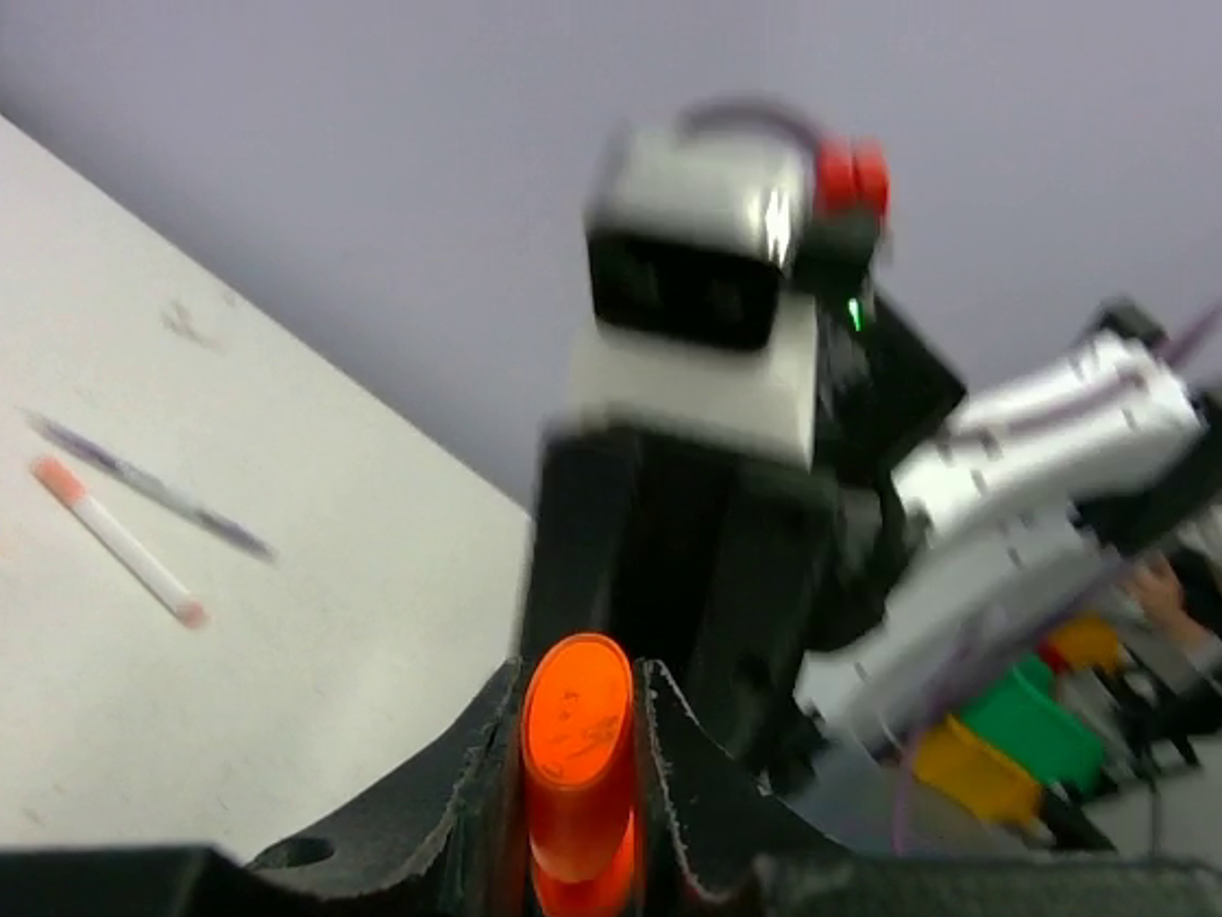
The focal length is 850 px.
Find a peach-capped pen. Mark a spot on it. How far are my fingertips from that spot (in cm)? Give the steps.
Where the fingertips would meet: pixel (595, 669), depth ≈ 14.8 cm
Peach-capped pen: pixel (70, 491), depth ≈ 46.4 cm
Ahead = object depth - fingertip depth = 46.4 - 14.8 = 31.6 cm
Right of the fingertips ≈ -30.7 cm
Down from the fingertips ≈ -4.5 cm
Straight-line distance = √(ahead² + right² + down²) = √(31.6² + (-30.7)² + (-4.5)²) = 44.3 cm
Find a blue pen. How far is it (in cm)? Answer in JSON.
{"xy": [153, 488], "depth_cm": 51.0}
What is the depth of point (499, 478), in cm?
82.9
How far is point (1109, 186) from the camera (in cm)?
64.6
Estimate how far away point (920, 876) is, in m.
0.034
